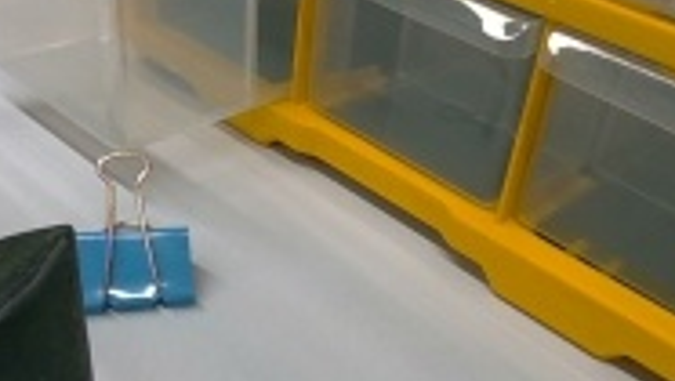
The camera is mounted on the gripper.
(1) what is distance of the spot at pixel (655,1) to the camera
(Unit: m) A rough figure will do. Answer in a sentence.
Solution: The distance between the lens and the spot at pixel (655,1) is 0.24m.
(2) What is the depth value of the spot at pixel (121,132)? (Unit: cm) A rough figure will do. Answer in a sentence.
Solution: The spot at pixel (121,132) sits 32cm from the camera.
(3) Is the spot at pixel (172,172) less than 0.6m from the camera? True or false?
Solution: true
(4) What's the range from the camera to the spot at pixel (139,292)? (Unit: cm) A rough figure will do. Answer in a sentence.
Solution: The range from the camera to the spot at pixel (139,292) is 28cm.
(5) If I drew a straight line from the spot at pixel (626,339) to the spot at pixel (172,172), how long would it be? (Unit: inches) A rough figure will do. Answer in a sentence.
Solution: The distance of the spot at pixel (626,339) from the spot at pixel (172,172) is about 8in.
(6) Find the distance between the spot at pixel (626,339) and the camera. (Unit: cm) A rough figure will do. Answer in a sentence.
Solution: Looking through the camera, the spot at pixel (626,339) is about 26cm away.
